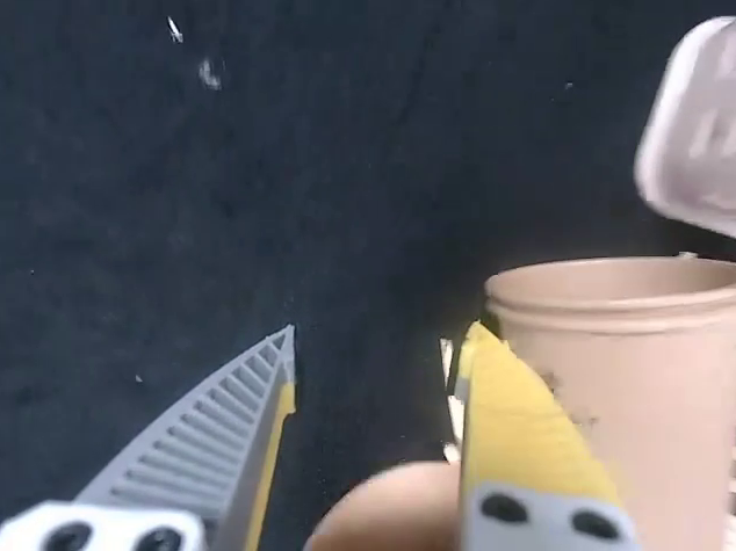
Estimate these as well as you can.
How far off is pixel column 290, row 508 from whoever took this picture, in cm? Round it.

Roughly 20 centimetres.

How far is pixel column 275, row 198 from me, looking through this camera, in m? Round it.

Roughly 0.18 metres.

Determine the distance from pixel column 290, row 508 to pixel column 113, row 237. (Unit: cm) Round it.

Roughly 12 centimetres.

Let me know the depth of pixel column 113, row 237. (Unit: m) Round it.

Roughly 0.18 metres.

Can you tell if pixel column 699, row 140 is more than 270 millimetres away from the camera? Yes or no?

No.

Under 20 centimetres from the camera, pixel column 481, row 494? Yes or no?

Yes.

